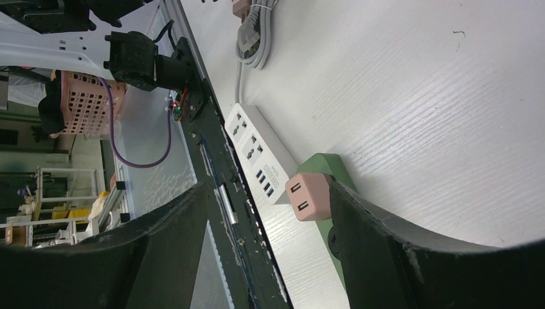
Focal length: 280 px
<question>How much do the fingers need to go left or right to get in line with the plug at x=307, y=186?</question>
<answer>3.3 cm right</answer>
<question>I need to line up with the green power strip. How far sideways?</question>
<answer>5.6 cm right</answer>
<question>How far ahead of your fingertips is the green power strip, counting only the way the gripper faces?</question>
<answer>9.2 cm</answer>
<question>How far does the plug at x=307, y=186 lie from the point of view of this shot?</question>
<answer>24.3 cm</answer>
